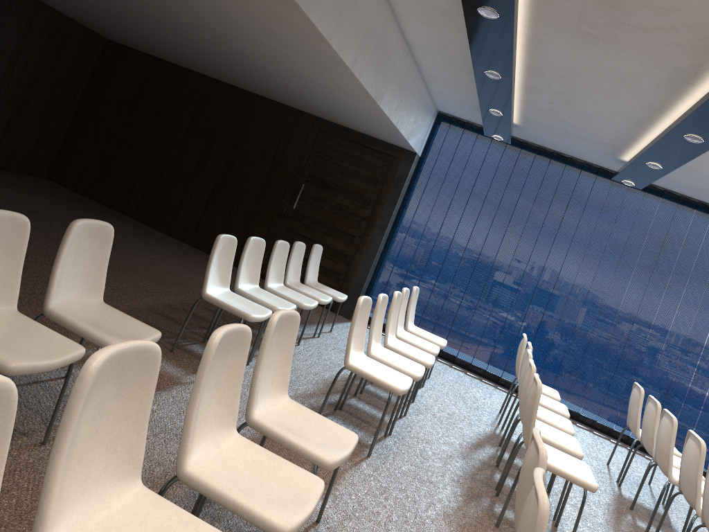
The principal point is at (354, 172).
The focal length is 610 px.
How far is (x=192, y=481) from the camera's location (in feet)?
6.50

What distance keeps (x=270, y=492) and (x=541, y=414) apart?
360cm

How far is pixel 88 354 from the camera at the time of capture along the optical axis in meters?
3.78

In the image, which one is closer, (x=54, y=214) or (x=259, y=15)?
(x=259, y=15)

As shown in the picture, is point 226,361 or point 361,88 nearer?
point 226,361

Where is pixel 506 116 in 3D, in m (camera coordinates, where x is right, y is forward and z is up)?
(1.57, 6.29, 0.58)

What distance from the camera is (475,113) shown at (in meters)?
7.86

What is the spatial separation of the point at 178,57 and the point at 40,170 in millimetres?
3096

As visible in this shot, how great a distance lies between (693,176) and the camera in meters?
6.64

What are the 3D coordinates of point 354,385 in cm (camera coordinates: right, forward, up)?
(0, 537, -189)

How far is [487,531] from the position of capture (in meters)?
3.56

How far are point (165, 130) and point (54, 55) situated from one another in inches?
75.4

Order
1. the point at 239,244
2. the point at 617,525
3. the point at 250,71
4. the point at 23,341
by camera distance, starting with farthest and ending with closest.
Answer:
the point at 239,244 → the point at 250,71 → the point at 617,525 → the point at 23,341

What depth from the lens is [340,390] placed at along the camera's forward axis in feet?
16.7

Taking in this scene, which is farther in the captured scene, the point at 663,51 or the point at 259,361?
the point at 663,51

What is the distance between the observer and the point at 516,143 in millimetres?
8286

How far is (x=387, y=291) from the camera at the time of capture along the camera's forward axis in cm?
840

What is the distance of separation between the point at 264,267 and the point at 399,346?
3621mm

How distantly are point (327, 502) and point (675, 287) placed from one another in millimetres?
6043

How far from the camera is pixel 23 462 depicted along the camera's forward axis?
8.15 ft

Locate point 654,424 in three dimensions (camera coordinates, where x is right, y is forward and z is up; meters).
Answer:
(2.58, 5.22, -2.17)

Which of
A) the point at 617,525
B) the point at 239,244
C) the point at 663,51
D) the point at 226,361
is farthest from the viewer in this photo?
the point at 239,244

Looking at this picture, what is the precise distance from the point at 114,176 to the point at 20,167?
135 cm
